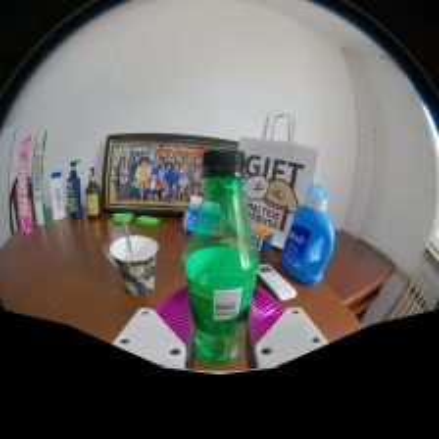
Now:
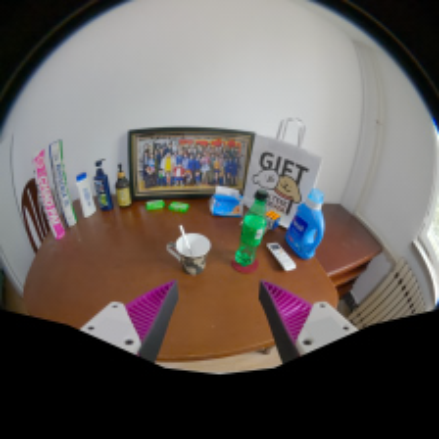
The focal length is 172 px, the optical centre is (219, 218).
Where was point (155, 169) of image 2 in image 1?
[129, 179]
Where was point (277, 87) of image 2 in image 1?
[265, 96]
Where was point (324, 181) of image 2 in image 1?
hidden
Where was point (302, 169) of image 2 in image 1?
[296, 167]
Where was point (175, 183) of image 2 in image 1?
[149, 196]
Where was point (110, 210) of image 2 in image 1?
[79, 218]
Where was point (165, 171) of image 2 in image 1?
[139, 182]
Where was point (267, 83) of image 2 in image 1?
[255, 92]
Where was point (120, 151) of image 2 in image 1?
[99, 159]
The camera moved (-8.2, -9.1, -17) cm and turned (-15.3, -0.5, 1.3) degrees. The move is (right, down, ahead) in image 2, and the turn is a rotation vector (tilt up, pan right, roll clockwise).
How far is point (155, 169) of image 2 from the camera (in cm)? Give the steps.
In image 1: (129, 179)
Lens distortion: too large to triangulate
Estimated depth ≈ 75.8 cm
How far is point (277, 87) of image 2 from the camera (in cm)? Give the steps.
In image 1: (265, 96)
Lens distortion: too large to triangulate
Estimated depth ≈ 67.3 cm
